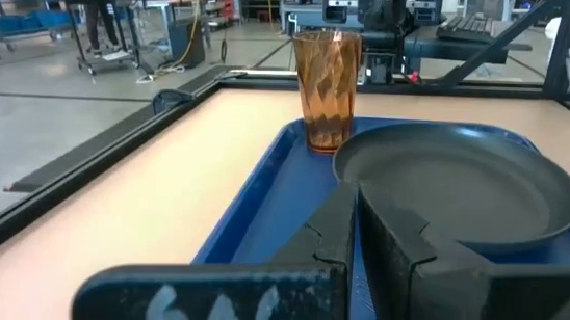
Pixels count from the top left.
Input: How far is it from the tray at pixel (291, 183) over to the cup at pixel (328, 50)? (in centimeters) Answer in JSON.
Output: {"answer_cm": 17.1}
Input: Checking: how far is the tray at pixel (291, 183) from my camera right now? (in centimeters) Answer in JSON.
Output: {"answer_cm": 41.8}
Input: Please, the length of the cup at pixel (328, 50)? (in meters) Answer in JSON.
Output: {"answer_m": 0.173}
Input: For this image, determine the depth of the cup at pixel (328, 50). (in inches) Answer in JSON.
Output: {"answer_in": 16.4}
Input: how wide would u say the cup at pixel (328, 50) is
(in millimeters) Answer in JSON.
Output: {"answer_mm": 75}
